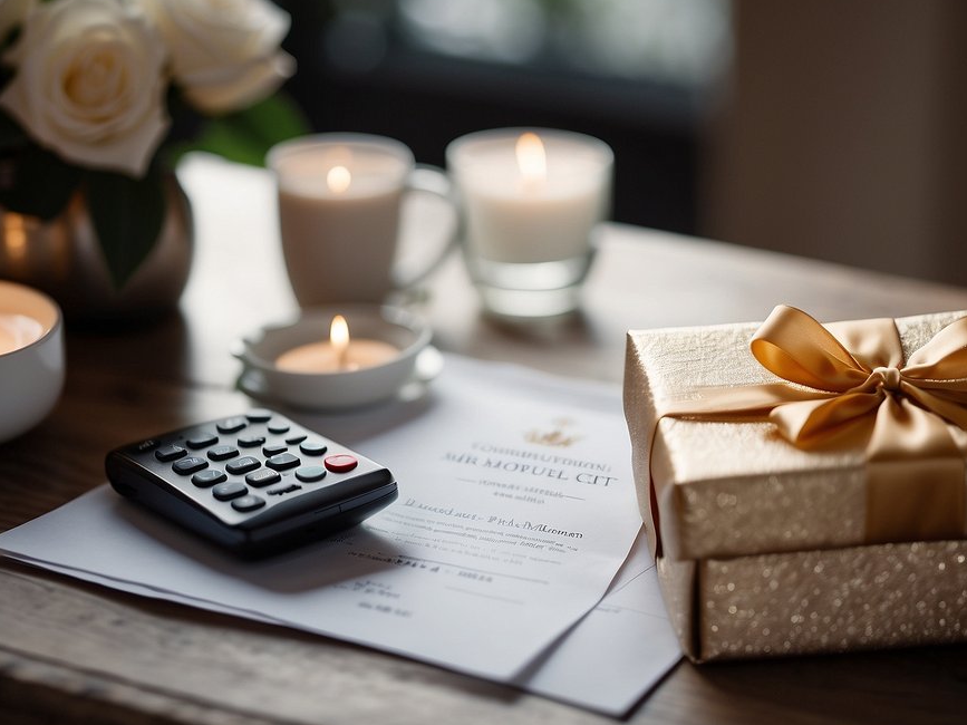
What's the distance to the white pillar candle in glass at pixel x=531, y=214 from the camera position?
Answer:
98.8 centimetres
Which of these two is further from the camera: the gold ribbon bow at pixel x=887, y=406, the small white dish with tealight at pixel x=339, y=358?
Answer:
the small white dish with tealight
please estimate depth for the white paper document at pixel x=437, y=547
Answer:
78.9 centimetres
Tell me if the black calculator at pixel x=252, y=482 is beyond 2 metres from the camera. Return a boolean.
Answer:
false
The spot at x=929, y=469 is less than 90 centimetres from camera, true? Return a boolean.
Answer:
true
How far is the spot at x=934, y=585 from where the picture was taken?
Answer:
71.9 centimetres
